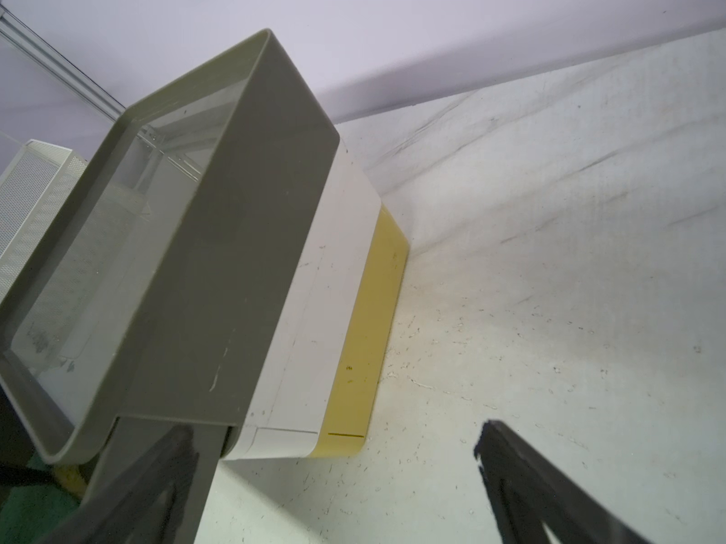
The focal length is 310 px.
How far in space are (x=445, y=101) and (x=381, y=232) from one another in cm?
21.8

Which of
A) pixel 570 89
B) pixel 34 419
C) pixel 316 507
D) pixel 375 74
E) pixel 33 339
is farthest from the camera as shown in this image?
pixel 375 74

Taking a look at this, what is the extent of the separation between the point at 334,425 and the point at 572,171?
0.277 metres

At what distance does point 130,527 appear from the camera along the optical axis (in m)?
0.064

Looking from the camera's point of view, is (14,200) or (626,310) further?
(14,200)

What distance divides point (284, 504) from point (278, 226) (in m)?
0.249

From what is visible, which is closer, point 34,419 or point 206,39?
point 34,419

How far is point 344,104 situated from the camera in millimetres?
467

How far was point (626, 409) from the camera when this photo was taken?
0.208 metres

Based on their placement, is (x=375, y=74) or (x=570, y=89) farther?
(x=375, y=74)

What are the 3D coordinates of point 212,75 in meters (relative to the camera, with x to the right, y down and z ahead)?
(-0.094, -0.114, 0.180)

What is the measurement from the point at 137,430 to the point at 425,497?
20.5cm

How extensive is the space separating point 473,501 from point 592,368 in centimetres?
11.6

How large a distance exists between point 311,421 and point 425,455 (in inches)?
3.99

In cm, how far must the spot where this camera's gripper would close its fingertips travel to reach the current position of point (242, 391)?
7.1

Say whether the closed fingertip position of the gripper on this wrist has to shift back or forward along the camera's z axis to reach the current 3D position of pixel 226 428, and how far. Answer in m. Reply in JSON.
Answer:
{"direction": "forward", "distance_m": 0.045}

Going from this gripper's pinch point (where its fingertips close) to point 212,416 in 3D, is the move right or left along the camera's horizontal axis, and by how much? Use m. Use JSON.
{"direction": "left", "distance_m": 0.059}

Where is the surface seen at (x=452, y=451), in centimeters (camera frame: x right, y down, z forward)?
(6.5, 12.4, 23.6)

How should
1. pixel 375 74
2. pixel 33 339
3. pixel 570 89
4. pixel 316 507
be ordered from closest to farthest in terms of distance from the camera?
pixel 33 339 → pixel 316 507 → pixel 570 89 → pixel 375 74

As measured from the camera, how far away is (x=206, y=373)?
128 mm

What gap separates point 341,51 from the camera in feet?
1.290

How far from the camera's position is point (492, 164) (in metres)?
0.318

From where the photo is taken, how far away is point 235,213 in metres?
0.135

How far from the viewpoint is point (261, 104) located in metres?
0.144

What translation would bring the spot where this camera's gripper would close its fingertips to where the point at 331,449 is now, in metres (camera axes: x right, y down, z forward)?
(-0.015, 0.071, 0.127)

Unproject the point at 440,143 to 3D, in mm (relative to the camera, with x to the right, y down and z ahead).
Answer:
(87, -137, 357)

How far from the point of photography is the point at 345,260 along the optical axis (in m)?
0.218
